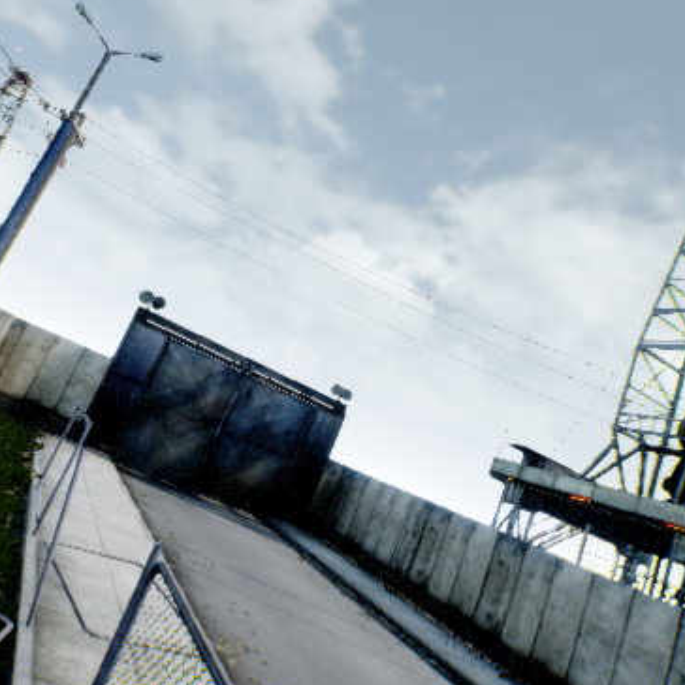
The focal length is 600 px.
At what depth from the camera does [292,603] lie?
50.6ft

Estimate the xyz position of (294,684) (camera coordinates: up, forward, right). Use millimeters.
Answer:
(-5592, 10304, -828)

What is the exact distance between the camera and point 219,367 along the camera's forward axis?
27197mm

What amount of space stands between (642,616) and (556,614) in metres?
2.52

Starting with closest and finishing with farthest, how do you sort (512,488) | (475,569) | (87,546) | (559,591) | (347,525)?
(87,546), (559,591), (475,569), (347,525), (512,488)

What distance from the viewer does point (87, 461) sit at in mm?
21025

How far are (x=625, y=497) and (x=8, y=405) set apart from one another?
25.7 m

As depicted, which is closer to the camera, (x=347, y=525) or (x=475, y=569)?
(x=475, y=569)

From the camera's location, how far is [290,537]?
986 inches

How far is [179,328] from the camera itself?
2662 centimetres

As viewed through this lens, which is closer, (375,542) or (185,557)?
(185,557)

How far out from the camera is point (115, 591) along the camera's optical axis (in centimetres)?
1007

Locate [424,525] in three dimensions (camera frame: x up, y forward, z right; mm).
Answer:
(-6799, 23257, 2981)

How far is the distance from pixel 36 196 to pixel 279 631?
1325cm

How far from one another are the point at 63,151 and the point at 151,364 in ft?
35.7

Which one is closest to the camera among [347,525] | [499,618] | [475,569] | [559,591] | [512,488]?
[559,591]

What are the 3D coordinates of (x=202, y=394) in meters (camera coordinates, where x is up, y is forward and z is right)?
(-2.26, 26.80, -6.33)

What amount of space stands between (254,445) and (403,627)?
40.7 ft

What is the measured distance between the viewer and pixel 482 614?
63.4 feet

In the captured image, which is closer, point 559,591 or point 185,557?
point 185,557

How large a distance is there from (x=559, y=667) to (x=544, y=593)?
184 cm

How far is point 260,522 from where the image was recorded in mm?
26660

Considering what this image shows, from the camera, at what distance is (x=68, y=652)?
24.3 feet
